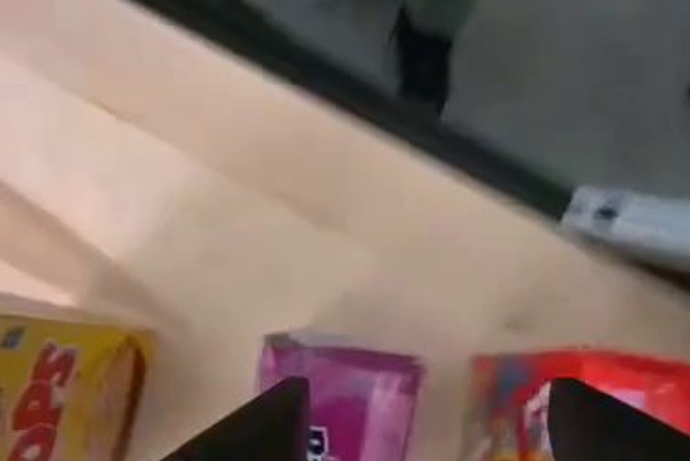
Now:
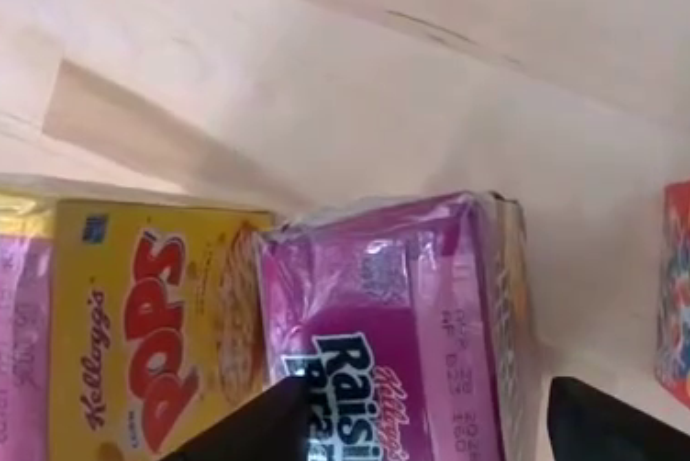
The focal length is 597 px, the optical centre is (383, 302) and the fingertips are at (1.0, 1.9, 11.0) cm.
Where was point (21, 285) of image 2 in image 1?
out of view
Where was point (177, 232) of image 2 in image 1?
[72, 344]
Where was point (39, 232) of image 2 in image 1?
out of view
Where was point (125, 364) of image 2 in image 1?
[6, 452]
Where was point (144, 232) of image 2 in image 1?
[47, 342]
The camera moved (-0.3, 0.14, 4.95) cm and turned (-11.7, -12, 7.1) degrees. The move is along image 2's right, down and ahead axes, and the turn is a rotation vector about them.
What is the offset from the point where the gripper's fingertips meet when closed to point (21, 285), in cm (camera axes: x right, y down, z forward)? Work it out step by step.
Match in image 1: out of view, so can't triangulate
Depth ≈ 11.6 cm
Right of the camera = (x − centre x) × depth ÷ focal length = (21 − 383) × 11.6 ÷ 597 = -7.0 cm
Down from the camera = (y − centre y) × depth ÷ focal length = (285 − 302) × 11.6 ÷ 597 = -0.3 cm
From the fingertips = (right, down, depth) − fingertips = (-7.0, -0.3, 11.6) − (1.0, 1.9, 11.0) = (-8.0, -2.2, 0.6) cm
Between the fingers? no
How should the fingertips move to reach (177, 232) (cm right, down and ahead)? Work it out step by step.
Match in image 1: (72, 344)
Lens distortion: small
Without the rotation = (72, 344) rotated by (11.7, 12, -7.1) degrees = (217, 251)
Shift in x = 217 − 177 = 40 px
Pixels from centre = 217 − 383 = -166 px
Depth = (focal length × move right − pixels from centre × move ahead) ÷ shift = (597 × (-0.3) − (-166) × 4.95) ÷ 40 = (-179.1 − (-821.7)) ÷ 40 = 642.6 ÷ 40 = 16.1 cm
Right of the camera = (x − centre x) × depth ÷ focal length = (177 − 383) × 16.1 ÷ 597 = -5.6 cm
Down from the camera = (y − centre y) × depth ÷ focal length = (232 − 302) × 16.1 ÷ 597 = -1.9 cm
From the fingertips = (right, down, depth) − fingertips = (-5.6, -1.9, 16.1) − (1.0, 1.9, 11.0) = (-6.6, -3.8, 5.1) cm
Between the fingers? no
